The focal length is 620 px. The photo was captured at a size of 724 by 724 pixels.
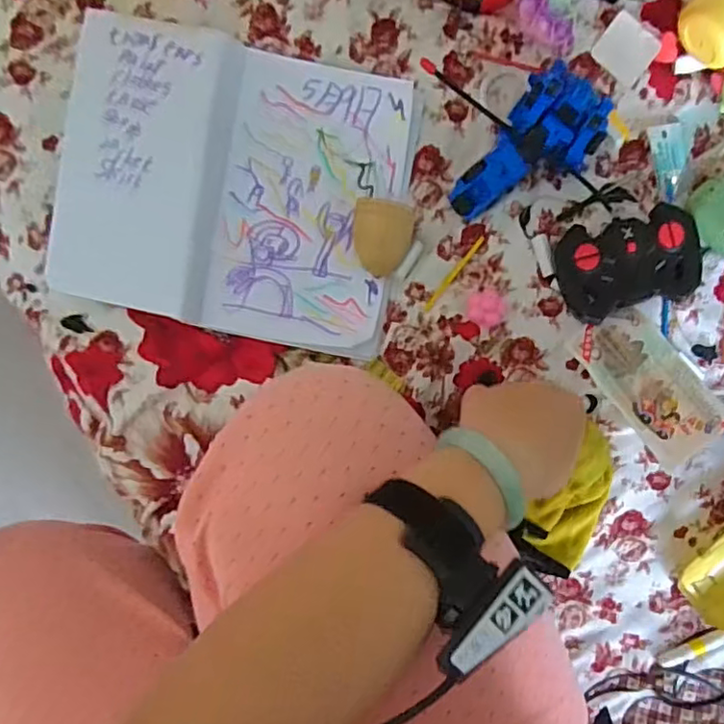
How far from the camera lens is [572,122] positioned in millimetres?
466

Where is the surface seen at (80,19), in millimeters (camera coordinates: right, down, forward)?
(-196, -244, 556)

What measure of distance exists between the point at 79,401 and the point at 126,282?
0.360ft

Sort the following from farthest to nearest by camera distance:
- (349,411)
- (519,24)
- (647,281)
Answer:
(519,24) → (647,281) → (349,411)

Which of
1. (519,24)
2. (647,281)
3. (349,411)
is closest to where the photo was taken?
(349,411)

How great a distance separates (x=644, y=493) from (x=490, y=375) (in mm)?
158

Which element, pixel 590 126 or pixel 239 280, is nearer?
pixel 590 126

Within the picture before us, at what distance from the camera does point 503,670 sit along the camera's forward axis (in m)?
0.344

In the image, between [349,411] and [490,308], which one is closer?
[349,411]

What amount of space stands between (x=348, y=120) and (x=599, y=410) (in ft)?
0.969

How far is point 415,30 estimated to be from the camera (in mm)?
521

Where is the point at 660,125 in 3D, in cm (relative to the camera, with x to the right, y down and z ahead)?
(23.9, -18.5, 48.6)

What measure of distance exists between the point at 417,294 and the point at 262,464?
0.200 meters

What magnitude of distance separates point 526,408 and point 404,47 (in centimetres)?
32.2

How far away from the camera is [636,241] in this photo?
44.2cm

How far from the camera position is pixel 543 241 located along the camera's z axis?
1.595 ft

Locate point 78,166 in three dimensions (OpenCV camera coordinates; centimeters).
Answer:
(-20.1, -13.7, 54.2)

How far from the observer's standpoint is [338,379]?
0.387 meters

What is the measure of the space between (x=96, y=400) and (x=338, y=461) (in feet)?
0.846

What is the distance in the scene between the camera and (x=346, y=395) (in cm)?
37.6

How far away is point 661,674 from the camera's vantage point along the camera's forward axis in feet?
1.446

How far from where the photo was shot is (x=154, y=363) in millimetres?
525
